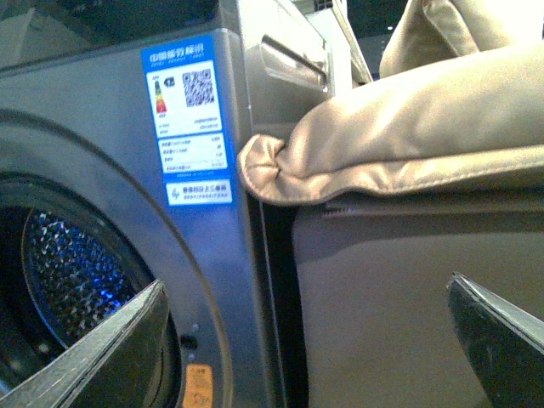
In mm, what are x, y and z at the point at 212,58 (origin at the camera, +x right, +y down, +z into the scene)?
(-47, -118, 265)

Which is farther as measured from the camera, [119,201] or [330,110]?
[119,201]

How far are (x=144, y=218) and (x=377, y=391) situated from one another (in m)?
0.278

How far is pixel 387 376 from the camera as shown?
0.311m

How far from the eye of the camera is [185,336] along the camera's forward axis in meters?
0.360

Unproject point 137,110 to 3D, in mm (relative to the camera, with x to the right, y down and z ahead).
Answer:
(-119, -85, 296)

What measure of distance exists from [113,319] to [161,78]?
248 mm

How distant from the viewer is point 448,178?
0.227 metres

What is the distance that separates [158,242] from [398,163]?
0.231 meters

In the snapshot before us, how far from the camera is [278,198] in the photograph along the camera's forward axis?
0.255 metres

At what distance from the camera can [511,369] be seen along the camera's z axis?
0.246 feet

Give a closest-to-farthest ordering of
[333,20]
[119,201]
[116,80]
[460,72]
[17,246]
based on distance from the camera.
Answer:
[460,72] < [116,80] < [119,201] < [17,246] < [333,20]

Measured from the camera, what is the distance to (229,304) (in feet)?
1.083

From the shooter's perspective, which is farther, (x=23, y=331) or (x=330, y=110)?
(x=23, y=331)

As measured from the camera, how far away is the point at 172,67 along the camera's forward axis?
275 mm

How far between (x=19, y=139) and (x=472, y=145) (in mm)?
424

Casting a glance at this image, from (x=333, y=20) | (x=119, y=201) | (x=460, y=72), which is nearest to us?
(x=460, y=72)

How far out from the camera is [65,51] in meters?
0.311

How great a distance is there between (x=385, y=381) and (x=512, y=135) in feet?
0.769

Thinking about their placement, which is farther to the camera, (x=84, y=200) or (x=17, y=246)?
(x=17, y=246)

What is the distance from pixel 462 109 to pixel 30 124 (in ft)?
1.298

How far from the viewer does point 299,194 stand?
25.3 centimetres

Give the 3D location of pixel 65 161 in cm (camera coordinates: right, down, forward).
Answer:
(-21.1, -4.7, 34.1)
